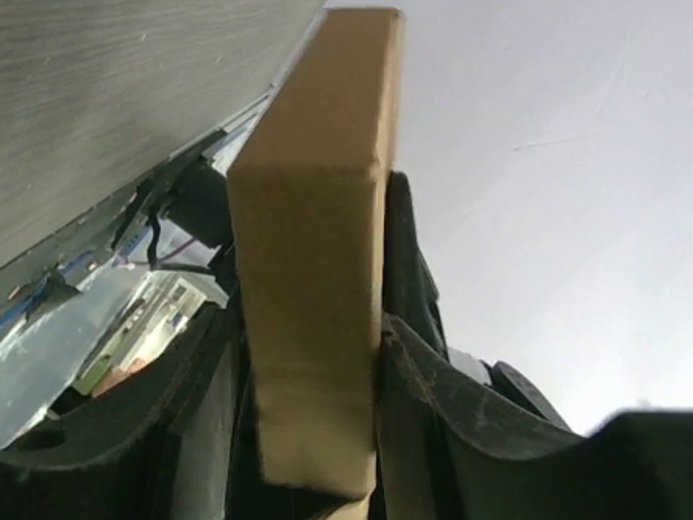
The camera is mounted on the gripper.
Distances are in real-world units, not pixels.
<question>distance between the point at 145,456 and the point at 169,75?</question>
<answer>296mm</answer>
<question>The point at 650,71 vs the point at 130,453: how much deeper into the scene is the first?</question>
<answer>By about 676mm.</answer>
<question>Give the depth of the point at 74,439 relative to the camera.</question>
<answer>It's 63mm away.</answer>
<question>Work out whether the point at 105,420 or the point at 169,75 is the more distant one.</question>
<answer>I'd go with the point at 169,75.</answer>
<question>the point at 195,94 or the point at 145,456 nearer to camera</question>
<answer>Going with the point at 145,456.</answer>
